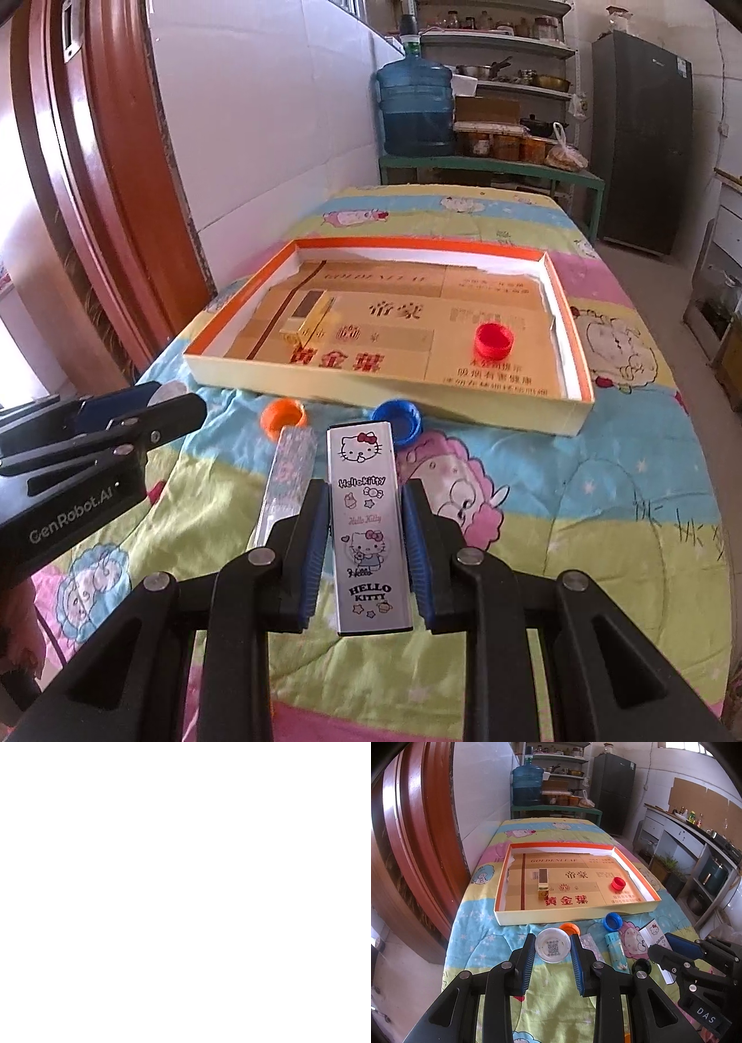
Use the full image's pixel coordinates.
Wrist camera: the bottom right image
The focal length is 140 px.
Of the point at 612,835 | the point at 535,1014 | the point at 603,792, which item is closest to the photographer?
the point at 535,1014

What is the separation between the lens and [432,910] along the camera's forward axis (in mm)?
257

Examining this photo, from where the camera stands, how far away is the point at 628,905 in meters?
0.215

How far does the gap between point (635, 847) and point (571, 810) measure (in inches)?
38.73

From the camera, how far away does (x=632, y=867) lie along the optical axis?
309 mm

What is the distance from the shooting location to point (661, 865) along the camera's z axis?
1.095 m

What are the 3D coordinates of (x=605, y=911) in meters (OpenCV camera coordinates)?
(0.081, 0.018, 0.215)

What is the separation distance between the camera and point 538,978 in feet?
0.508

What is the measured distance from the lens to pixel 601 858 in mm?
373

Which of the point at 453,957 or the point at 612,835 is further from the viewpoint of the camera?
the point at 612,835

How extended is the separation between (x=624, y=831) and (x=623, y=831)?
0.030 metres

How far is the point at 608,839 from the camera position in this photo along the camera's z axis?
523mm

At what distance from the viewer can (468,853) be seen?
0.301m

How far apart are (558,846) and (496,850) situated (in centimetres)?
18.1

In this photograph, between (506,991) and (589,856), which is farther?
(589,856)

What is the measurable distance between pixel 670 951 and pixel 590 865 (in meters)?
0.274

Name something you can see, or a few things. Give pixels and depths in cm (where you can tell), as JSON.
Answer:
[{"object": "pale blue tube", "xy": [617, 952], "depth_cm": 17.5}, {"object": "gold box", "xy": [543, 882], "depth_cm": 24.8}, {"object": "clear round lid", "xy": [553, 945]}, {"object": "red cap", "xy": [618, 883], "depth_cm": 29.2}, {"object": "orange-rimmed cardboard tray", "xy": [575, 914], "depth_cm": 20.6}, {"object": "blue cap", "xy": [612, 921], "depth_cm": 21.8}]

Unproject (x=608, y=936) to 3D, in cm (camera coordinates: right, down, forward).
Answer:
(8.0, 5.2, 19.5)
